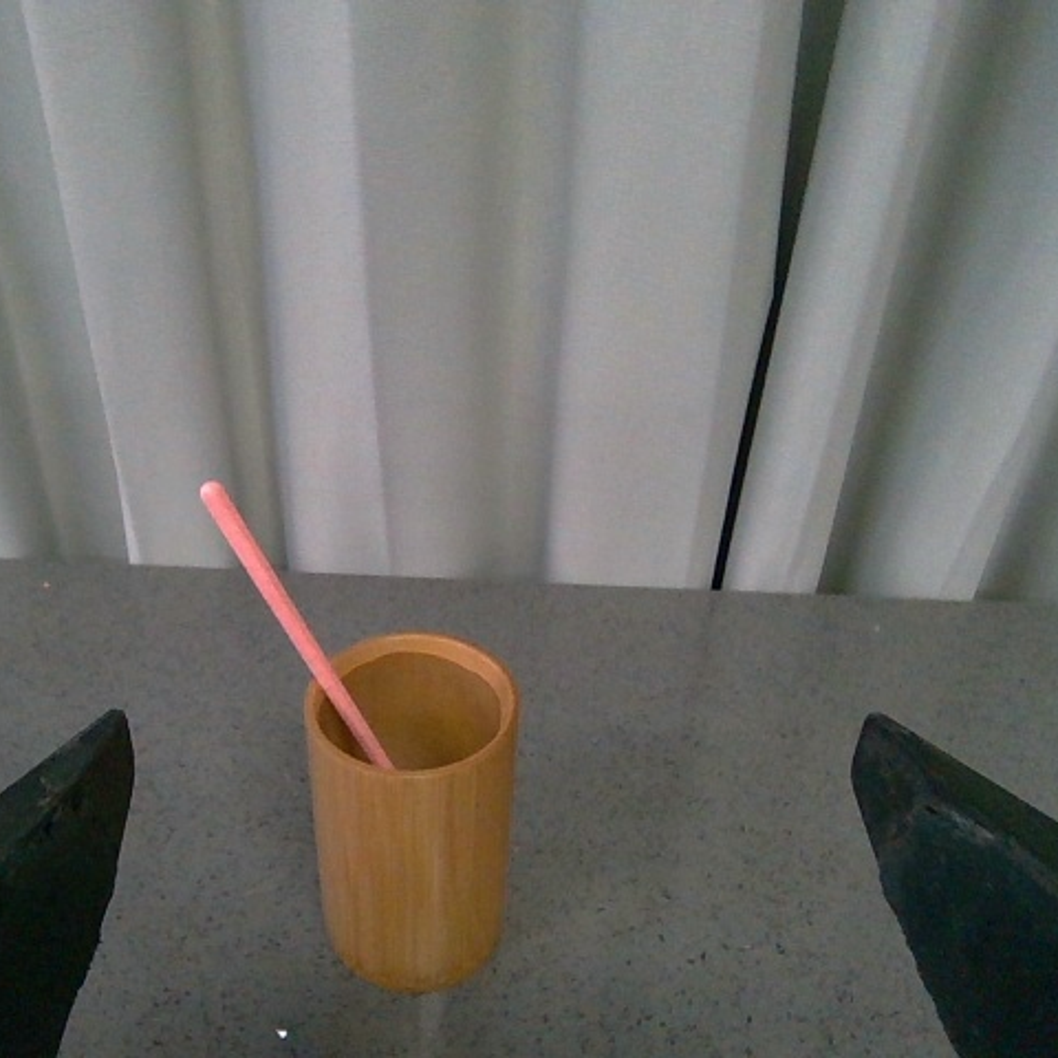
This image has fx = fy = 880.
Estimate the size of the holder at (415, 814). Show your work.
Physical size ≈ 14.8 cm
Opposite edges: (412, 633), (412, 992)
Size in pixels = 992 - 633 = 359 px
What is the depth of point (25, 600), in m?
0.618
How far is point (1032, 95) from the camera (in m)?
0.452
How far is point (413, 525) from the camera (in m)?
0.620
